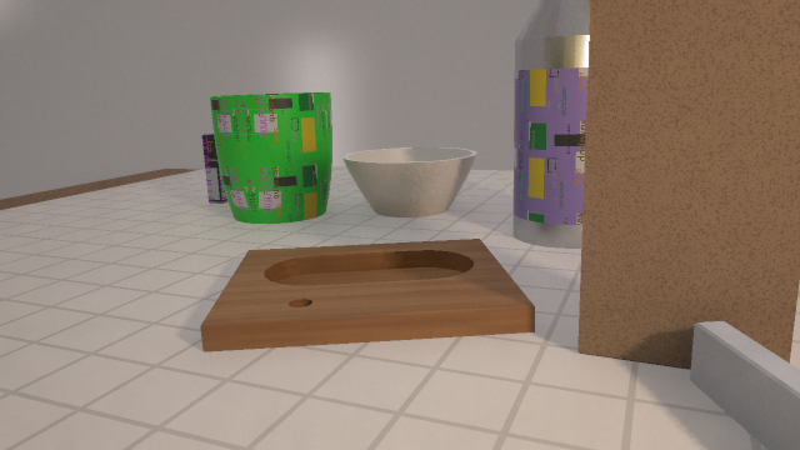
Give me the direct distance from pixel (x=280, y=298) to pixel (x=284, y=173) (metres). 0.203
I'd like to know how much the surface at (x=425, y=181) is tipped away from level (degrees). 63
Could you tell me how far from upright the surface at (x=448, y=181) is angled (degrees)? 28
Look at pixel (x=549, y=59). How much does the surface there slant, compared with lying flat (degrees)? 90
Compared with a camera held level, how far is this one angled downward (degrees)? 13
